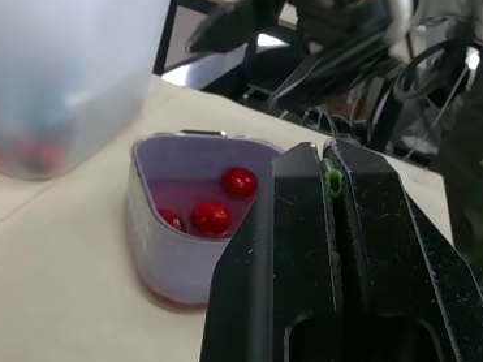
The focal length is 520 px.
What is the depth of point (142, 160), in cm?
42.9
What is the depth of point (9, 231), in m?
0.400
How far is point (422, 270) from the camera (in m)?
0.062
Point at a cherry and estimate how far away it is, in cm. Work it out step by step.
Pixel: (211, 216)
Edge pixels: (192, 218), (231, 218)
Span in the image = 231 - 192 = 39 px
True span ≈ 3.1 cm
Depth = focal length * true span / span in the image = 520 * 3.1 / 39 = 41.3 cm
